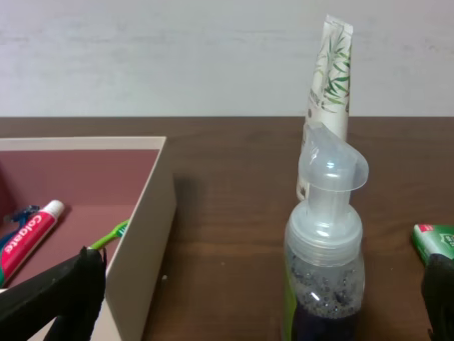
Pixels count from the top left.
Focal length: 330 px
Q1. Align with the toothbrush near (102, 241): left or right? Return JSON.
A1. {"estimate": "left"}

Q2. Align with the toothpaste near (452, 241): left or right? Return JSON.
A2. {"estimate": "right"}

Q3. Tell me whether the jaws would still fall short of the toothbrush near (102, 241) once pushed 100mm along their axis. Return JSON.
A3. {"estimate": true}

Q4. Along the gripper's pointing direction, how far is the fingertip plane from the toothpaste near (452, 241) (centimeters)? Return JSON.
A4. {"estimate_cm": 17.1}

